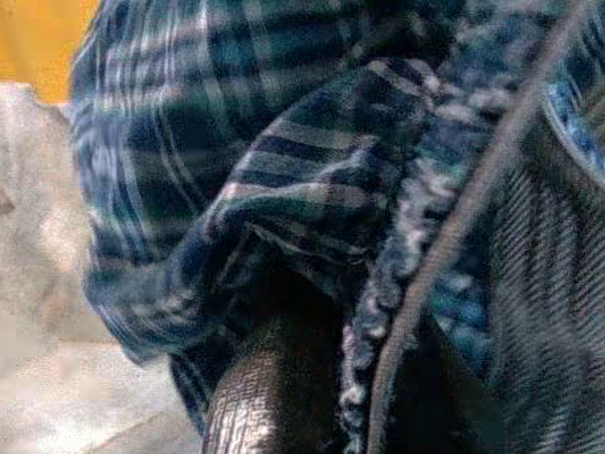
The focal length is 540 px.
the spot at pixel [354, 199]/the spot at pixel [160, 144] farther from lens: The spot at pixel [160, 144]
the spot at pixel [548, 208] vs the spot at pixel [391, 118] farther: The spot at pixel [548, 208]
the spot at pixel [245, 39] distance from lens: 82 millimetres
distance camera to the spot at pixel [580, 216]: 102 millimetres
depth reading for the spot at pixel [180, 213]: 98 millimetres
distance between the spot at pixel [391, 118] and the spot at pixel [180, 213]: 47 millimetres
